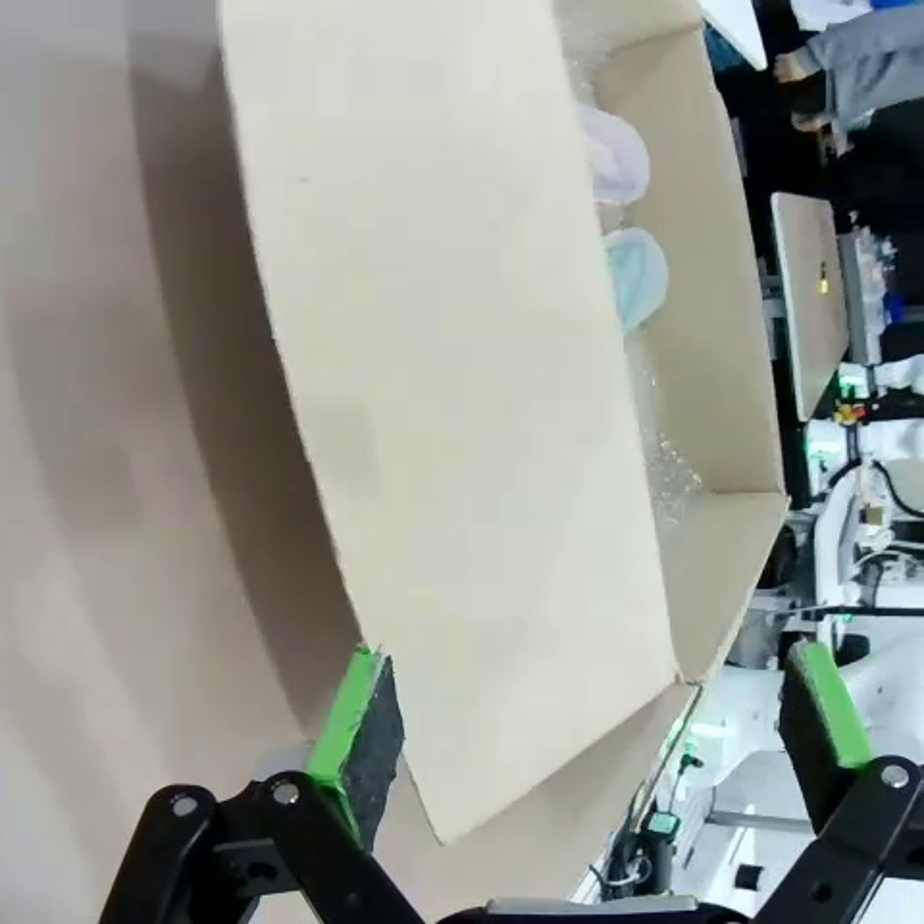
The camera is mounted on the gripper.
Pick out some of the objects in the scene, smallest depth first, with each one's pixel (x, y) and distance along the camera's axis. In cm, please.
cardboard box: [424, 228]; 19.8 cm
clear bubble wrap: [586, 49]; 42.6 cm
clear bubble wrap: [672, 482]; 52.7 cm

